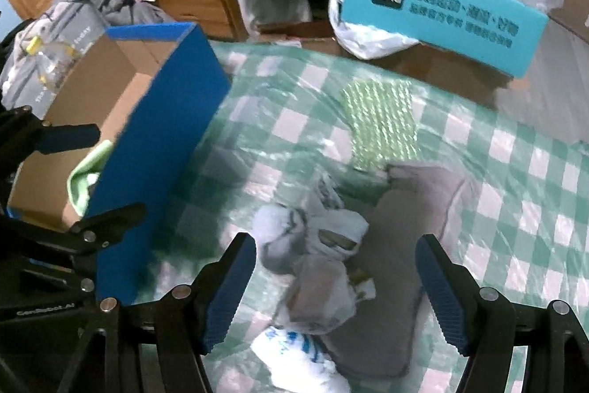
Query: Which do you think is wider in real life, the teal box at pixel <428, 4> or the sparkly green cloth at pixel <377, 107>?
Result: The teal box
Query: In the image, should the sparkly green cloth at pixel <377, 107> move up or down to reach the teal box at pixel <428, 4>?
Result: Up
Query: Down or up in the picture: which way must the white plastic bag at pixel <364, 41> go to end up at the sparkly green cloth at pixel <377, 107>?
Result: Down
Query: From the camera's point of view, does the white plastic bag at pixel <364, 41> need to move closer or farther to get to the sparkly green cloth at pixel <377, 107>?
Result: Closer
